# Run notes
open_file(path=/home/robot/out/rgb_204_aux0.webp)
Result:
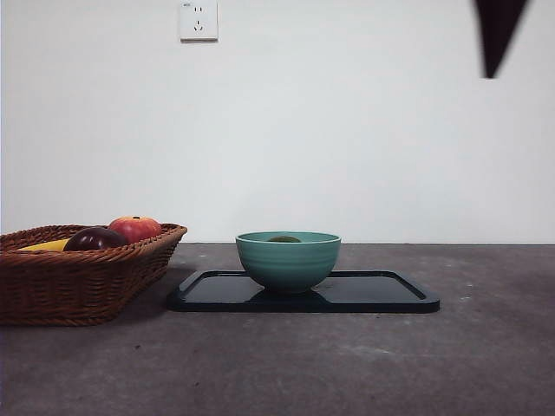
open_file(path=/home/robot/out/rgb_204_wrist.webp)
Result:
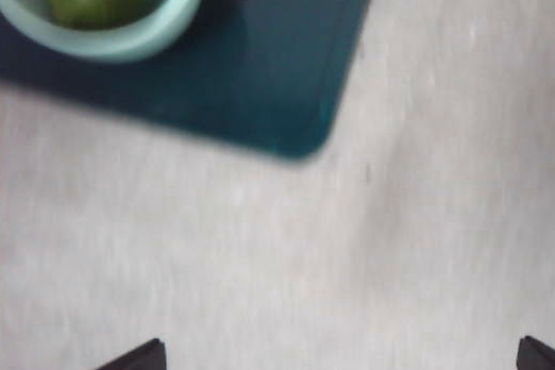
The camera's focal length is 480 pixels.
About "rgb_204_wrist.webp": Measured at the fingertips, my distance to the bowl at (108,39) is 238 mm.
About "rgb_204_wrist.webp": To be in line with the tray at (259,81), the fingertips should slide 54 mm to the left.
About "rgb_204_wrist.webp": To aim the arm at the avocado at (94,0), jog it 140 mm to the left and 99 mm up.
